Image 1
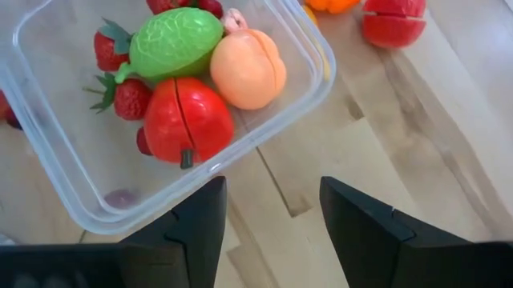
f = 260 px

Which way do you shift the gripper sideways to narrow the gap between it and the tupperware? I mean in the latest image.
left
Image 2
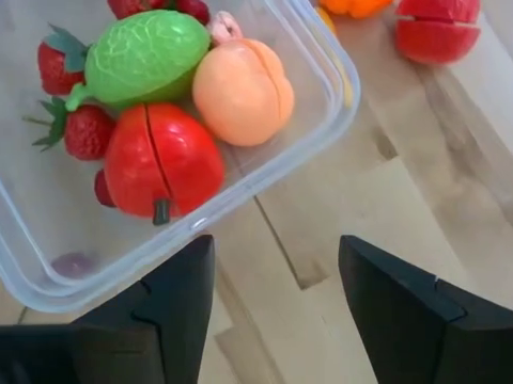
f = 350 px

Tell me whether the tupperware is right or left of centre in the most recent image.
left
